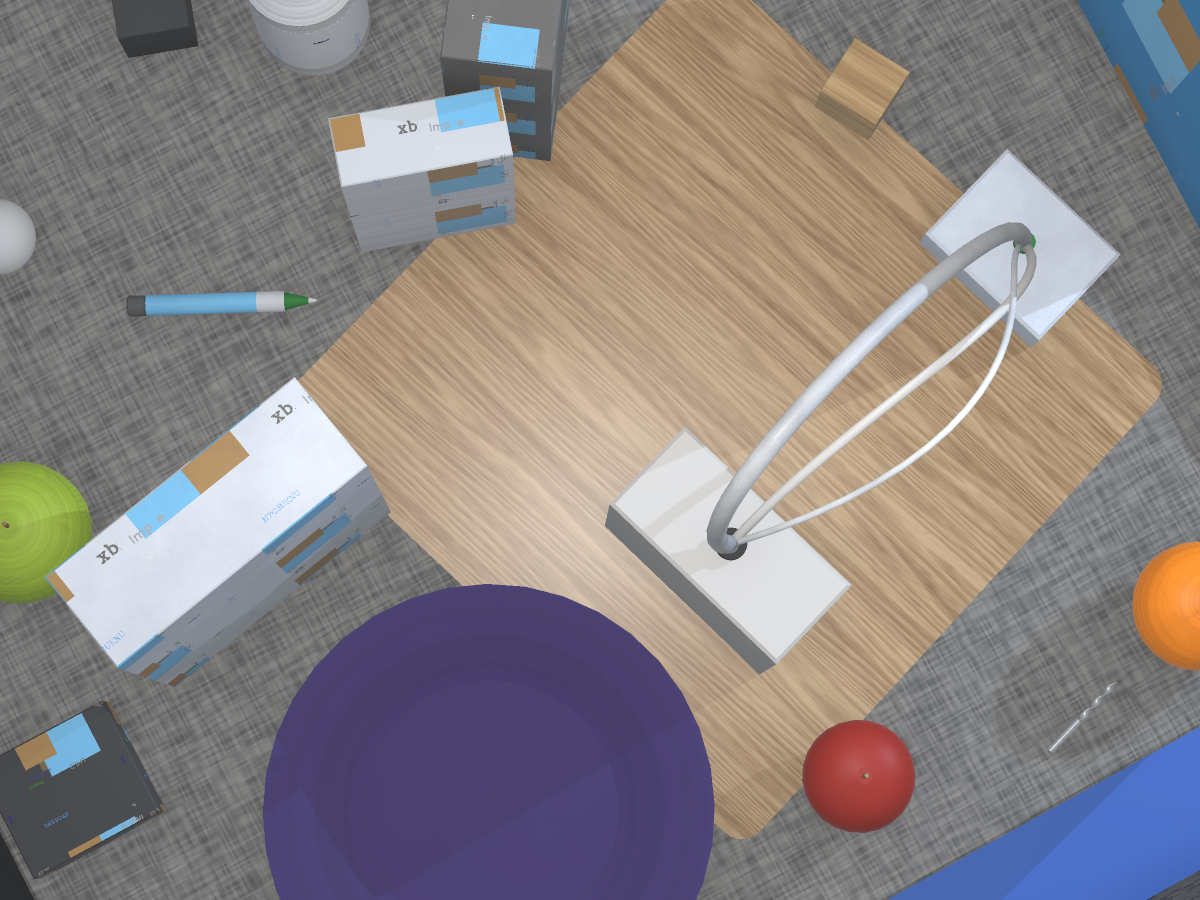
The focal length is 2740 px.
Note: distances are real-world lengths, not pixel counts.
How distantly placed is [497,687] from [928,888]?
0.831m

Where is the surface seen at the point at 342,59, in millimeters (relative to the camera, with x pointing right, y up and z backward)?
(-152, 230, -1616)

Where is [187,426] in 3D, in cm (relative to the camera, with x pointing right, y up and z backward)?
(-24.1, 1.4, -160.3)

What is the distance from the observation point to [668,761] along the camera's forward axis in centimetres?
157.0

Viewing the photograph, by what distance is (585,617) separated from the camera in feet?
5.169

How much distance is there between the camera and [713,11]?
164.2 cm

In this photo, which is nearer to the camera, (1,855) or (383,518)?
(383,518)

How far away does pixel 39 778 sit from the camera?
1.544 metres

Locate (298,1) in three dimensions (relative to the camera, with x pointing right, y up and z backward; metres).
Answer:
(-0.167, 0.248, -1.515)

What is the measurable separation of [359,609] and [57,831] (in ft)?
0.693

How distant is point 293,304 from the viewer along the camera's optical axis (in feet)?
5.263

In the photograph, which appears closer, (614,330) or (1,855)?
(614,330)

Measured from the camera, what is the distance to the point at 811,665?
1.592m

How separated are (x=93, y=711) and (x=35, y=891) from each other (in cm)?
11.2

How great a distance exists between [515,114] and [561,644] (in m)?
0.304

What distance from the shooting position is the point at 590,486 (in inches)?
63.11

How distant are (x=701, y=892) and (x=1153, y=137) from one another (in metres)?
0.520

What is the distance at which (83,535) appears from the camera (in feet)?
5.062

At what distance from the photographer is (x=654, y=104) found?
1633 mm

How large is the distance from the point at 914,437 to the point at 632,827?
281 millimetres

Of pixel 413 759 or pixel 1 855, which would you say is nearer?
pixel 413 759
